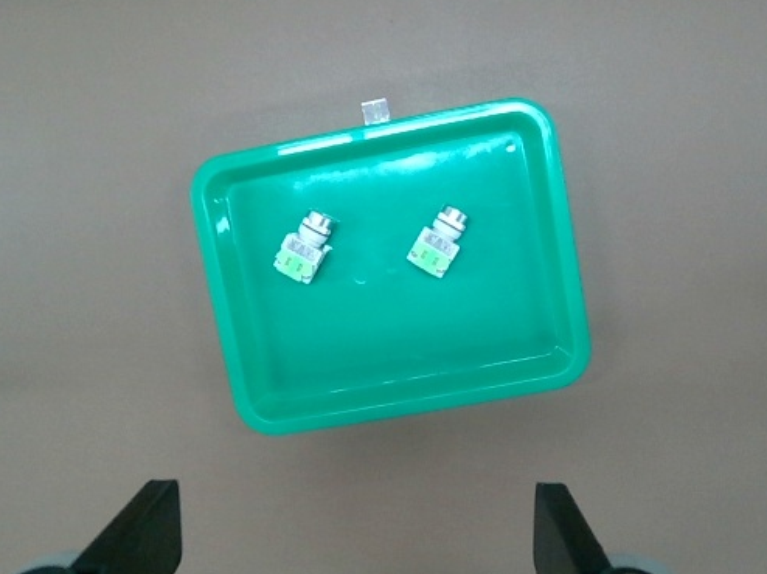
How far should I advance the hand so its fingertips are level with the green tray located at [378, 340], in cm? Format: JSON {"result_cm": 41.2}
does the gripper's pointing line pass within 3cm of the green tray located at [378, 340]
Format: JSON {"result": false}
